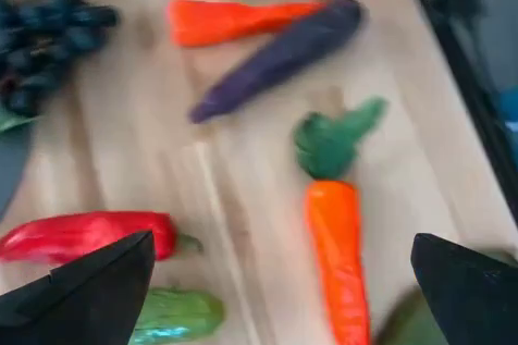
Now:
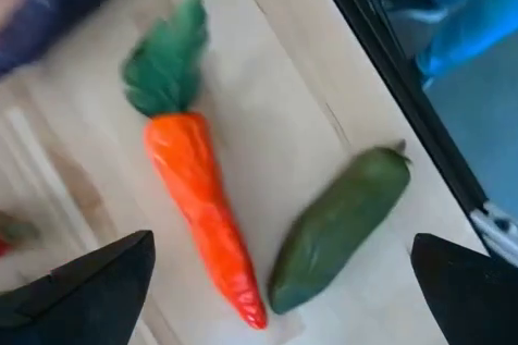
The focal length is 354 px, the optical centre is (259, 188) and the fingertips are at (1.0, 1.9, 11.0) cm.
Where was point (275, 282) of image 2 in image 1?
[384, 341]
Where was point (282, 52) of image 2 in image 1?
[419, 150]
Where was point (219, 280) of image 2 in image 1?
[336, 326]
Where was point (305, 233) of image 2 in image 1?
[423, 304]
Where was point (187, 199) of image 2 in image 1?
[330, 252]
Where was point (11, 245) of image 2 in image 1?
[175, 252]
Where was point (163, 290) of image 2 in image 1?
[284, 325]
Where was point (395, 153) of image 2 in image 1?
[512, 257]
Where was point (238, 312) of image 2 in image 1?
out of view
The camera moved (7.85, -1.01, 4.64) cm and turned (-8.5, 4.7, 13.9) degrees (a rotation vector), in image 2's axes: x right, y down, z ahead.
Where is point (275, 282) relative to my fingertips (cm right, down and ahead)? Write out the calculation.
Match in image 1: (384, 341)
Lens distortion: small
Corrected for the turn = (384, 341) rotated by (8.5, -4.7, -13.9) degrees = (372, 251)
Parallax in x = 372 - 275 = 97 px
Pixels from centre = 372 - 259 = 113 px
Depth = (focal length · move right - pixels from centre · move ahead) / parallax = (354 · 7.85 - 113 · 4.64) / 97 = (2778.9 - 524.32) / 97 = 2254.58 / 97 = 23.2 cm
Right of the camera = (x - centre x) · depth / focal length = (275 - 259) · 23.2 / 354 = 1.0 cm
Down from the camera = (y - centre y) · depth / focal length = (282 - 188) · 23.2 / 354 = 6.2 cm
From the fingertips = (right, down, depth) - fingertips = (1.0, 6.2, 23.2) - (1.0, 1.9, 11.0) = (0.0, 4.3, 12.2) cm
Between the fingers? no
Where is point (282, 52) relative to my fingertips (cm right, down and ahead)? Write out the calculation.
Match in image 1: (419, 150)
Lens distortion: small
Corrected for the turn = (419, 150) rotated by (8.5, -4.7, -13.9) degrees = (370, 64)
Parallax in x = 370 - 282 = 88 px
Pixels from centre = 370 - 259 = 111 px
Depth = (focal length · move right - pixels from centre · move ahead) / parallax = (354 · 7.85 - 111 · 4.64) / 88 = (2778.9 - 515.04) / 88 = 2263.86 / 88 = 25.7 cm
Right of the camera = (x - centre x) · depth / focal length = (282 - 259) · 25.7 / 354 = 1.7 cm
Down from the camera = (y - centre y) · depth / focal length = (52 - 188) · 25.7 / 354 = -9.9 cm
From the fingertips = (right, down, depth) - fingertips = (1.7, -9.9, 25.7) - (1.0, 1.9, 11.0) = (0.7, -11.8, 14.7) cm
Between the fingers? no
